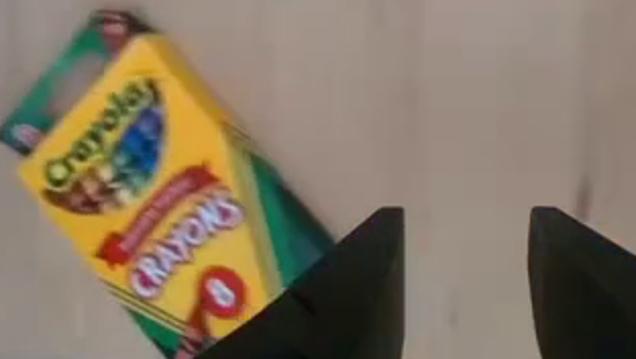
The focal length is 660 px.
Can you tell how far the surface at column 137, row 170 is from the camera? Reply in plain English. The z-distance from the camera to the surface at column 137, row 170 is 22.2 cm.
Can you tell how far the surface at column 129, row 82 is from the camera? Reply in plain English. The z-distance from the camera to the surface at column 129, row 82 is 21.7 cm.
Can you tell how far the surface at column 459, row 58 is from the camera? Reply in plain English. The z-distance from the camera to the surface at column 459, row 58 is 18.8 cm.
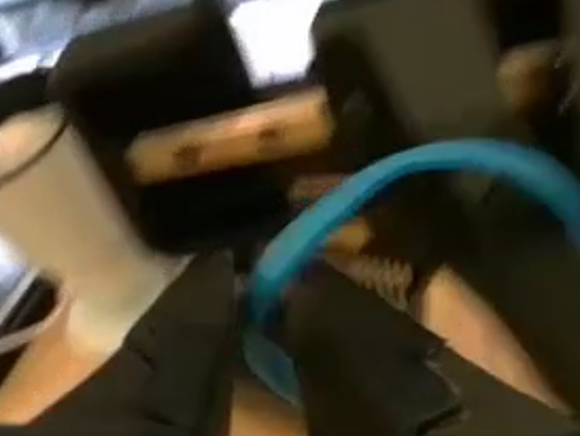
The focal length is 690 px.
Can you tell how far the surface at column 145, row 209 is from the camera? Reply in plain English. The z-distance from the camera to the surface at column 145, row 209 is 16.1 cm.
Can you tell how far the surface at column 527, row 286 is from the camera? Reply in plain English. The z-distance from the camera to the surface at column 527, row 286 is 9.6 cm.
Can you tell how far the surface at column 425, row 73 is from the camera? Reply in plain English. The z-distance from the camera to the surface at column 425, row 73 is 11.7 cm.
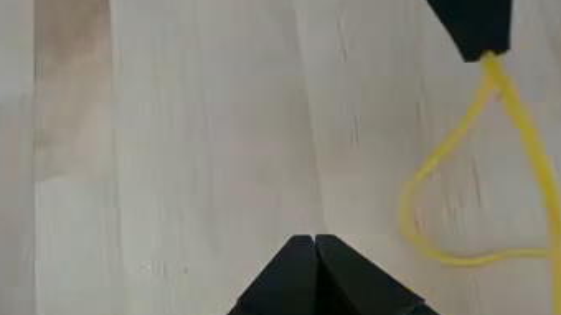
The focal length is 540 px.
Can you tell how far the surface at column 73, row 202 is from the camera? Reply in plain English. The z-distance from the camera to the surface at column 73, row 202 is 24.9 cm.
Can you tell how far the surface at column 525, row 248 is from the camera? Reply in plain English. The z-distance from the camera to the surface at column 525, row 248 is 19.0 cm.
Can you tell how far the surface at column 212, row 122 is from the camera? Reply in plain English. The z-distance from the camera to the surface at column 212, row 122 is 23.7 cm.
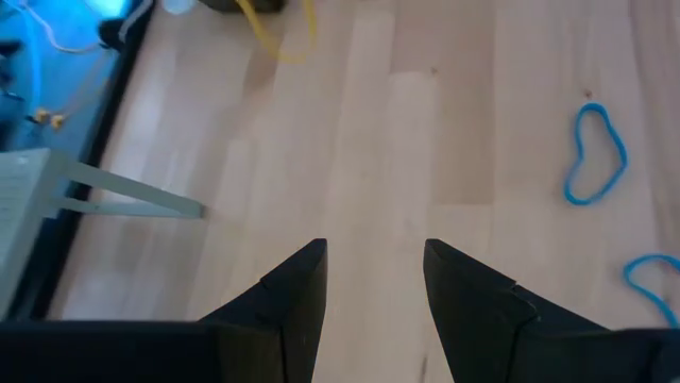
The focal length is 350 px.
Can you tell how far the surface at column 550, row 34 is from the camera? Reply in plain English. The z-distance from the camera to the surface at column 550, row 34 is 28.0 cm.
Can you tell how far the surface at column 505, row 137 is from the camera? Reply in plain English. The z-distance from the camera to the surface at column 505, row 137 is 26.9 cm.
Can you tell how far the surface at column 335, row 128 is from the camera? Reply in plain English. The z-distance from the camera to the surface at column 335, row 128 is 34.0 cm.
